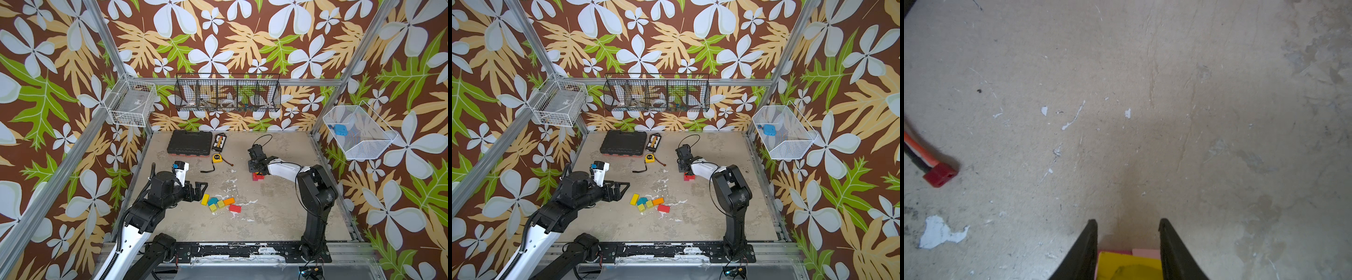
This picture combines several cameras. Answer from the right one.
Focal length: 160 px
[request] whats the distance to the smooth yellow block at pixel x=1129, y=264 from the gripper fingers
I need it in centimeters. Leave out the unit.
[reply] 1.9
